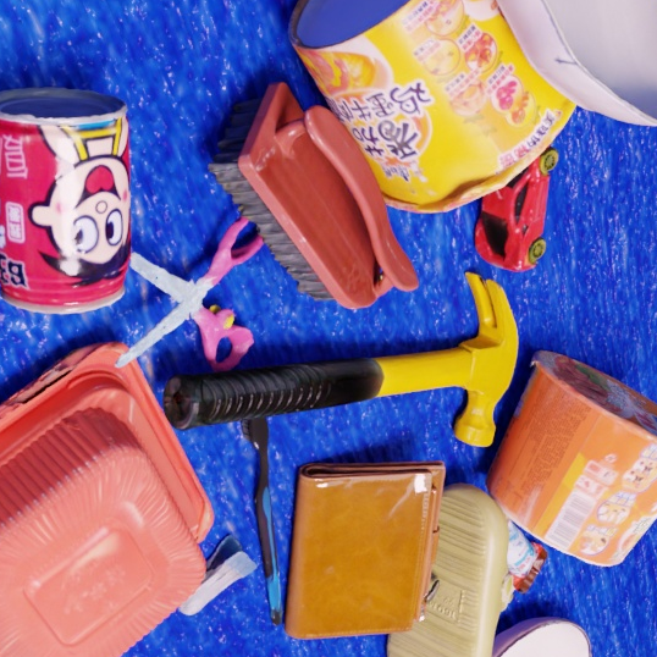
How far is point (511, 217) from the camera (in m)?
0.732
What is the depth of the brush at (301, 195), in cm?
62.8
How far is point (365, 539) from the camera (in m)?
0.764
